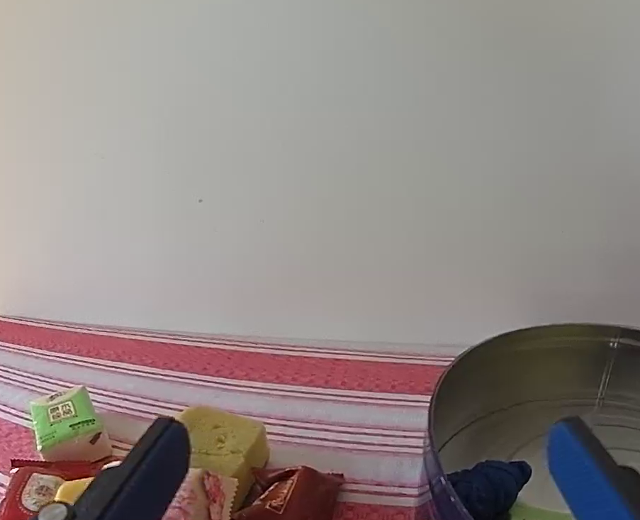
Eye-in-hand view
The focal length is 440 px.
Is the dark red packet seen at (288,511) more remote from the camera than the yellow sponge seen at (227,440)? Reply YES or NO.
NO
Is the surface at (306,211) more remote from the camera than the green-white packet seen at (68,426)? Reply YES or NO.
YES
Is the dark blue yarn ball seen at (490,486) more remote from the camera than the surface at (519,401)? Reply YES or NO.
NO
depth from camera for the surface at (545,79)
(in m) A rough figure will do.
approximately 0.30m
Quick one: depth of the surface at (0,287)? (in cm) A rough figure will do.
approximately 43cm
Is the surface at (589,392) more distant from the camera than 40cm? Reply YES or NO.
NO
